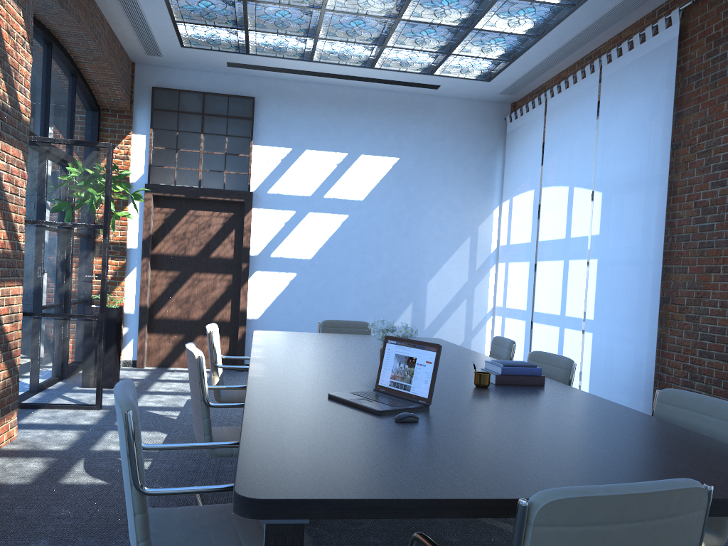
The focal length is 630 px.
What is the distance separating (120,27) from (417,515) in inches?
280

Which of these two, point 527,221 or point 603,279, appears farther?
point 527,221

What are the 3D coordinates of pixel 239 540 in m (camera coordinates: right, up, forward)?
(-0.44, -0.86, 2.23)

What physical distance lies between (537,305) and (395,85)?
11.6 ft

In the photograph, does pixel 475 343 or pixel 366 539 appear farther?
pixel 475 343

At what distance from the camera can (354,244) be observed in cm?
882

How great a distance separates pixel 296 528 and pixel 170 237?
7.41 meters

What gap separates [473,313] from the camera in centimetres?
914

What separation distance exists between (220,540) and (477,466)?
38.4 inches

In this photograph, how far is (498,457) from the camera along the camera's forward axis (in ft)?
6.57

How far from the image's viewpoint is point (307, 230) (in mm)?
8704

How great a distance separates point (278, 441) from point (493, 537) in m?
1.87

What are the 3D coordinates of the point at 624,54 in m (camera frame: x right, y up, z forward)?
(2.52, 2.36, 6.10)

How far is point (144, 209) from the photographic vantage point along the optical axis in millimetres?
8264

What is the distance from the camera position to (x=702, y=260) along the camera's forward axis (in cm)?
499

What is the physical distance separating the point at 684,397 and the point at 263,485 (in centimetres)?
212

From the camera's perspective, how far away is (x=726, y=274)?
473cm

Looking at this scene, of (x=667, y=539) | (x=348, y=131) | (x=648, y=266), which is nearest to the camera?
(x=667, y=539)

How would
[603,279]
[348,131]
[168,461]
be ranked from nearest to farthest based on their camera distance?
[168,461], [603,279], [348,131]

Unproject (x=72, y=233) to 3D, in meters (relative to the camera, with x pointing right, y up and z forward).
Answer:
(-2.67, 0.59, 5.76)

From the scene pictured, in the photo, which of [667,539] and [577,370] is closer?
[667,539]

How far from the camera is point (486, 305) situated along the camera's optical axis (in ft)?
30.1

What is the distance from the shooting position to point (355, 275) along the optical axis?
8.84 meters
